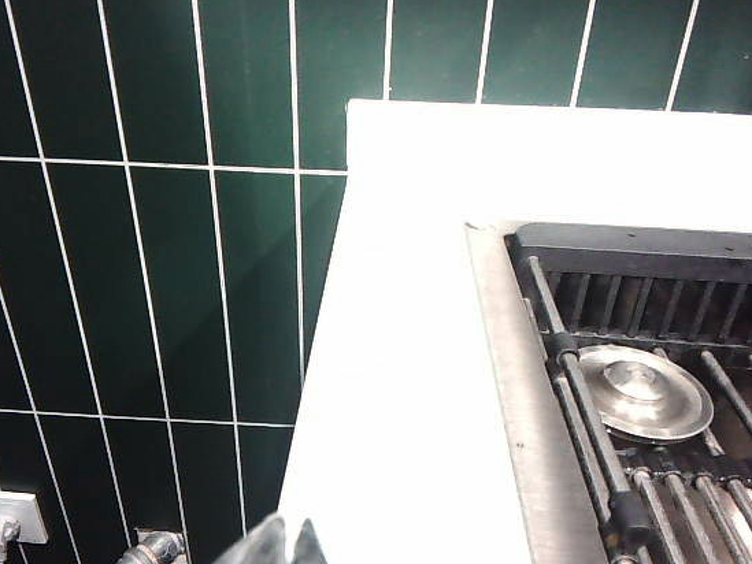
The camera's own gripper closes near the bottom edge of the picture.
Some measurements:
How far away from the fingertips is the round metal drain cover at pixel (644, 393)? 32.1 cm
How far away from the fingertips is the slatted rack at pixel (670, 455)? 30.9 cm
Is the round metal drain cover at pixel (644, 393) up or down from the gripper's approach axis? down
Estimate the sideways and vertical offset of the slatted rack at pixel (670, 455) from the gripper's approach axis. right by 18.0 cm / down by 16.3 cm
